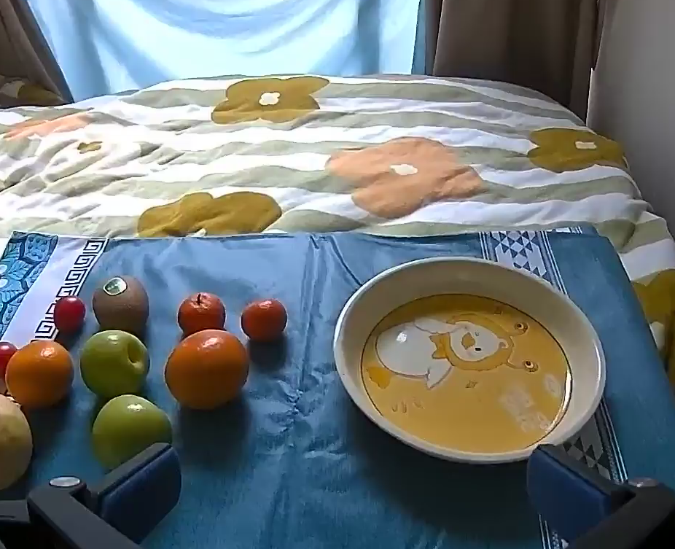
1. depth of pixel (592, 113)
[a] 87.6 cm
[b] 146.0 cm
[b]
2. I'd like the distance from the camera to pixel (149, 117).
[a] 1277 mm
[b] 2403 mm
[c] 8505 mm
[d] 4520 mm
[a]
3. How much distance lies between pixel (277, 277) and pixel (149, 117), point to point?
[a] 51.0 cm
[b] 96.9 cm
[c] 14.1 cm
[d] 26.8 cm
[b]
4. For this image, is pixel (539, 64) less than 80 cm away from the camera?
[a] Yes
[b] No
[b]
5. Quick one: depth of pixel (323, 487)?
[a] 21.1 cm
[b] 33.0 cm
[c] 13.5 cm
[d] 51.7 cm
[b]
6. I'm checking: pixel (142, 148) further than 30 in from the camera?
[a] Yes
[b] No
[a]
